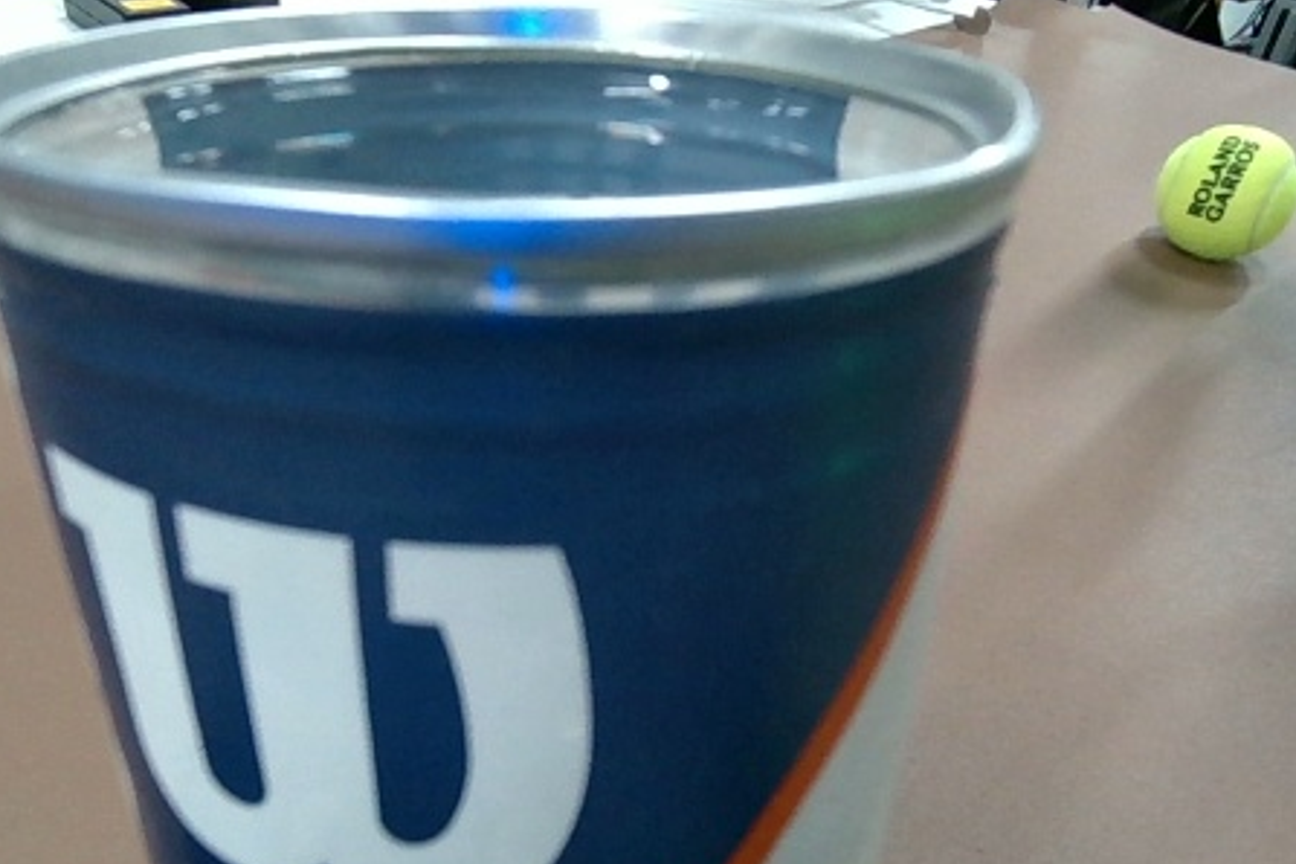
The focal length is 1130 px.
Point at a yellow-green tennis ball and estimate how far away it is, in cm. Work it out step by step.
Location: (1227, 192)
Opposite edges: (1200, 134), (1257, 248)
Apparent span = √((1257 − 1200)² + (248 − 134)²) = 127 px
Actual span ≈ 6.9 cm
Depth = focal length × actual span ÷ apparent span = 1130 × 6.9 ÷ 127 = 61.4 cm
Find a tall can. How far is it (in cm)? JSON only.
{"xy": [491, 369], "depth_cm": 6.5}
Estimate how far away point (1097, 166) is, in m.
0.696
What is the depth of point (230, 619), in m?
0.076
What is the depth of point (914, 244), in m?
0.070
